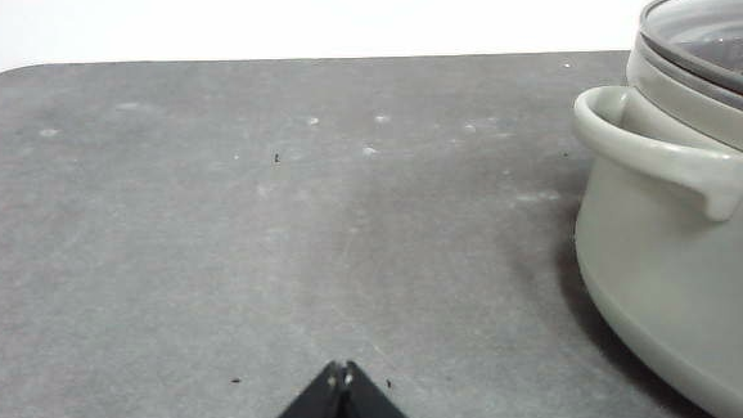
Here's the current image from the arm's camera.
### If I push the lid from its right side, will it move away from the centre or toward the centre of the photo?
toward the centre

### From the camera's view, if a tape measure were pulled out from the lid to reach the gripper, which way would it extend, right or left?
left

